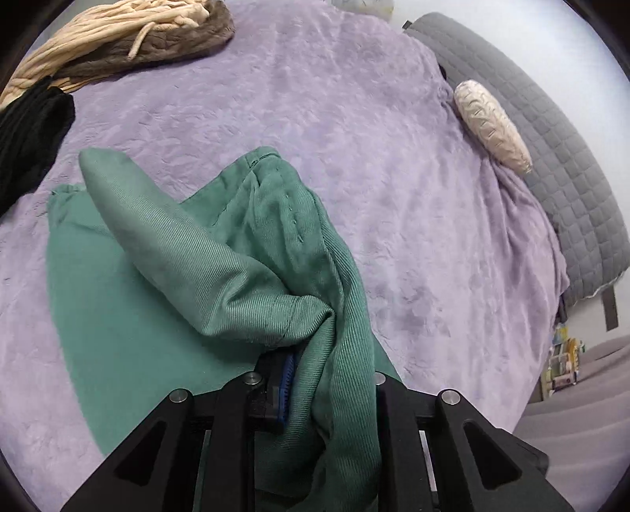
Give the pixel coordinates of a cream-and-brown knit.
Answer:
[130,39]

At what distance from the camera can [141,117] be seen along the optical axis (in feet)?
0.783

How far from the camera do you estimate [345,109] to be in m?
0.430

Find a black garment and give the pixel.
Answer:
(28, 138)

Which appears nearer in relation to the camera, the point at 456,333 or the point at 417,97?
the point at 456,333

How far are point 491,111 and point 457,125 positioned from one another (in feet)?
0.439

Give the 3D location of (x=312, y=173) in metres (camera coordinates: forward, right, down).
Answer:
(0.311, -0.006, -0.126)

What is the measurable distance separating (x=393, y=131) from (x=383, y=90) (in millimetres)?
192

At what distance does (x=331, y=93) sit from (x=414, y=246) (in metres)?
0.389

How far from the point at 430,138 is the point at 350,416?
638 millimetres

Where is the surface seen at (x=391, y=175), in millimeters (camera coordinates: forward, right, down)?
(383, 130, -157)

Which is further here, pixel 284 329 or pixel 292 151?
pixel 292 151

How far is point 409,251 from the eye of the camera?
0.319 m

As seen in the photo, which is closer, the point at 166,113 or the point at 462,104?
the point at 166,113

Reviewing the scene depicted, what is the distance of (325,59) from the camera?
1.535 ft

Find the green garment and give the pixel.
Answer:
(221, 268)

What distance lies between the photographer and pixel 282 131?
32.8cm

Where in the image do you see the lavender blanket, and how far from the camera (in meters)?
(374,138), 0.420 meters

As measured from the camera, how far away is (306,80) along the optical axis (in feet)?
1.400

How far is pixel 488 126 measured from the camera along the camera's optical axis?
420mm

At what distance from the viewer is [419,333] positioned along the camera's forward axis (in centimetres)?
26.9

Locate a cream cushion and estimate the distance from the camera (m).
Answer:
[491,122], 0.406 m

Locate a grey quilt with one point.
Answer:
[570, 157]
